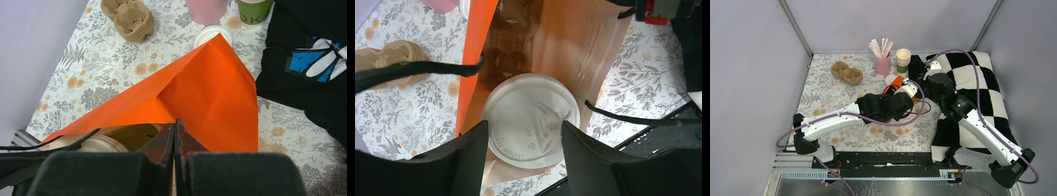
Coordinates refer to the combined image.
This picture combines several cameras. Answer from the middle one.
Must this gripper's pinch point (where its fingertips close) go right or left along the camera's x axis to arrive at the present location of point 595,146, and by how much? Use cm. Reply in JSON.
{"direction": "right", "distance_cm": 3.5}

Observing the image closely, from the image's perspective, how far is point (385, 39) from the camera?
0.53 meters

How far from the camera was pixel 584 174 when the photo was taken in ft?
0.29

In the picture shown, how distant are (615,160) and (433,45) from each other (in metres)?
0.54

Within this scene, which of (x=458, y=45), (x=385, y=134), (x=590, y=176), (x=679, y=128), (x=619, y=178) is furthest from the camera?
(x=385, y=134)

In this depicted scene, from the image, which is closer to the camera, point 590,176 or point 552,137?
point 590,176

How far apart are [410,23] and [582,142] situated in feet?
1.97

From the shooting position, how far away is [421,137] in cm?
50.2

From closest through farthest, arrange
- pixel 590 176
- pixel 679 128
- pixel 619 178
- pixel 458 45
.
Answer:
pixel 619 178 → pixel 590 176 → pixel 679 128 → pixel 458 45

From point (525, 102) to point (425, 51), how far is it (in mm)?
474

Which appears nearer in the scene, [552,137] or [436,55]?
[552,137]

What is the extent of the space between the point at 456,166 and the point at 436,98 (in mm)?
463

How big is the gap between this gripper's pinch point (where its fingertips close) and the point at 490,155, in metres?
0.05

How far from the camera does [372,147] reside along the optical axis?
21.88 inches

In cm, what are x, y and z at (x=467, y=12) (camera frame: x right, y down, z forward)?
(-14.3, -20.1, 40.2)

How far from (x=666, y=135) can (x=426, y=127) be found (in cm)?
58.3

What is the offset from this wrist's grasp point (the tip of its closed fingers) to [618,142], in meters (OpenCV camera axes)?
(0.188, 0.069, 0.215)

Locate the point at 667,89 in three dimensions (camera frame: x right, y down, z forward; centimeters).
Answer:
(26.9, -2.0, 33.8)

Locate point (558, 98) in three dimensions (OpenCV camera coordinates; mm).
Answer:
(23, -1, 139)

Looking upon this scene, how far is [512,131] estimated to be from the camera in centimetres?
14.6

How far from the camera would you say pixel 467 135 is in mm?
106

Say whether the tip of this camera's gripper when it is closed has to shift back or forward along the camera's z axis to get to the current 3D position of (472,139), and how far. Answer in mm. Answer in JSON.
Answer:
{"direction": "back", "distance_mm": 50}

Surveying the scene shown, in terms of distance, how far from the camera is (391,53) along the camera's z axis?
441 mm

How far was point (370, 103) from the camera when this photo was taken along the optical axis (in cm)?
55.2

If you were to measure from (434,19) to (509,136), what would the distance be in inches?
18.95

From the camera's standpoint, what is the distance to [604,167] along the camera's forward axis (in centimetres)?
6.6
